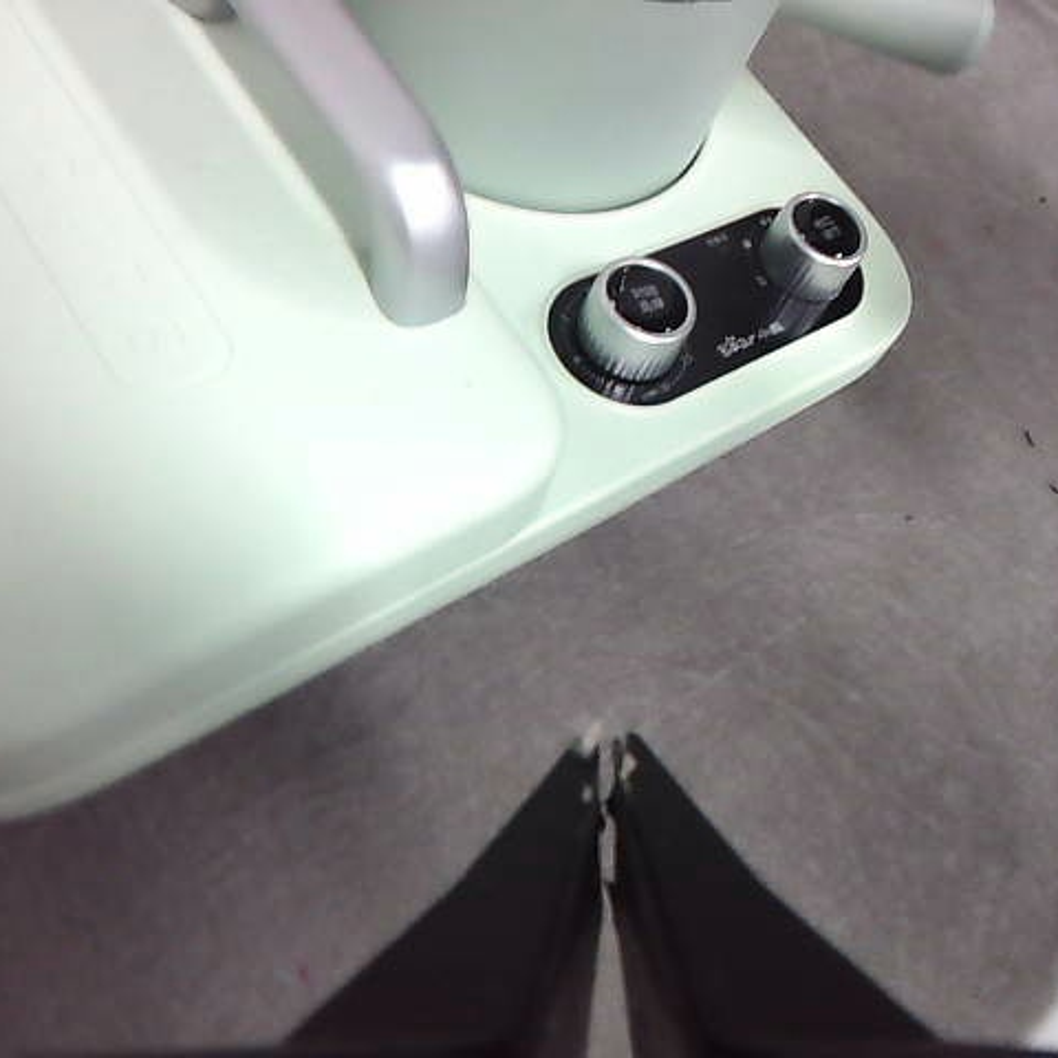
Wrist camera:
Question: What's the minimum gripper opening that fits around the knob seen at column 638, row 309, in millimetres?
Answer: 32 mm

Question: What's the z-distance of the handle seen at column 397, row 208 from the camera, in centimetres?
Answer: 23 cm

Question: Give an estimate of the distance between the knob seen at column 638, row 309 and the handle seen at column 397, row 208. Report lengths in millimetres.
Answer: 89 mm

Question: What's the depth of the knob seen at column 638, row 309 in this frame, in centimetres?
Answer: 30 cm

